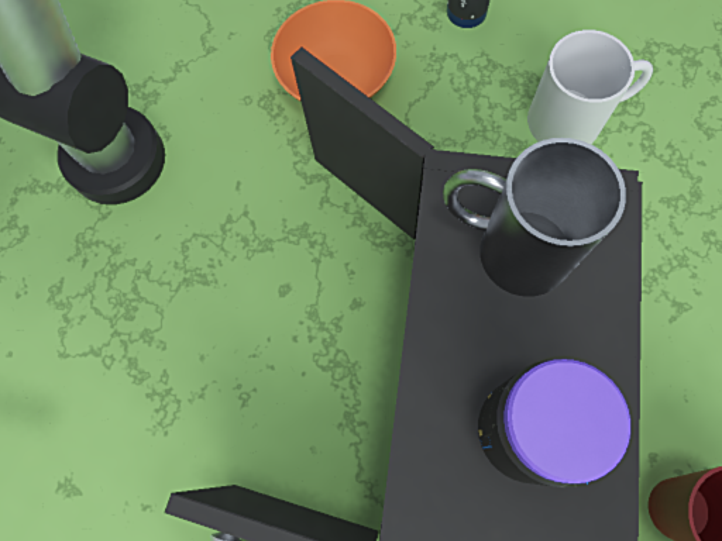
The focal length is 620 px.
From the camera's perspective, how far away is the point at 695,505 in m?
0.585

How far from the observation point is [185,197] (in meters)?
0.709

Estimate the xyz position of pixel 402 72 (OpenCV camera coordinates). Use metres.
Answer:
(0.050, -0.237, 0.746)

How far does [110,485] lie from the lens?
0.617 m

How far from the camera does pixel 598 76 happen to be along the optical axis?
682 millimetres

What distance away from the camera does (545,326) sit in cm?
45.4

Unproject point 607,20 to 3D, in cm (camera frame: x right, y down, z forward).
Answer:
(29.8, -30.3, 75.6)

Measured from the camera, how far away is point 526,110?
724 mm

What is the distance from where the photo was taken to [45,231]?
0.703 m

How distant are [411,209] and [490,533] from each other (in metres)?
0.310

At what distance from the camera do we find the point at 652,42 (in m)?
0.744

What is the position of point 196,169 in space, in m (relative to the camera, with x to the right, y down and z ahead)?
(-0.189, -0.116, 0.719)

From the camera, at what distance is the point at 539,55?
745mm
